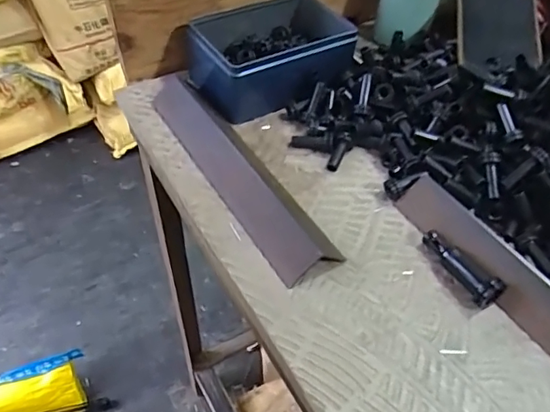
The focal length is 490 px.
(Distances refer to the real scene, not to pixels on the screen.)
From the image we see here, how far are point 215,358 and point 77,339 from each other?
40.0 cm

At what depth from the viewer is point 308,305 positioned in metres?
0.337

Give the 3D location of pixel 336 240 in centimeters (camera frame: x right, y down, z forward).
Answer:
(4.8, 2.7, 37.8)

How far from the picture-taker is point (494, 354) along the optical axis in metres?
0.323

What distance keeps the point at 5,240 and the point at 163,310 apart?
1.753 feet

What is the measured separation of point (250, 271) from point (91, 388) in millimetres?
924

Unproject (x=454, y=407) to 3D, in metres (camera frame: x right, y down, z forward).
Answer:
(0.109, 0.123, 0.298)

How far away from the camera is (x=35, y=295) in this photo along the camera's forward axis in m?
1.268

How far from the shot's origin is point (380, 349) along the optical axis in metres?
0.318

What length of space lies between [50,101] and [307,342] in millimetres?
1520

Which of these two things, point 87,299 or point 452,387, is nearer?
point 452,387

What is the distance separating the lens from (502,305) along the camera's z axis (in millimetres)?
345

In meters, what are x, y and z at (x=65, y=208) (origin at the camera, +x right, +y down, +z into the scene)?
(-0.639, 0.007, 1.490)

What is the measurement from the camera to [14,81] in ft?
4.971

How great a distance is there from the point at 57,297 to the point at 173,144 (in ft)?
3.231

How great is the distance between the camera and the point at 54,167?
5.515 feet

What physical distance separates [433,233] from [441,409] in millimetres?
130

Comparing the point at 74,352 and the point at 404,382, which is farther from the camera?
the point at 74,352

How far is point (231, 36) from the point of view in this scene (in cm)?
51.9

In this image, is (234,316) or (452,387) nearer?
(452,387)

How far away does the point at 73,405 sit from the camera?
1.043 meters

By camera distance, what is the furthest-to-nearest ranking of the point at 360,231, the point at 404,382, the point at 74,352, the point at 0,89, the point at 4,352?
the point at 0,89 > the point at 4,352 > the point at 74,352 > the point at 360,231 > the point at 404,382

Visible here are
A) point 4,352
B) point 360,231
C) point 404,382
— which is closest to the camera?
point 404,382
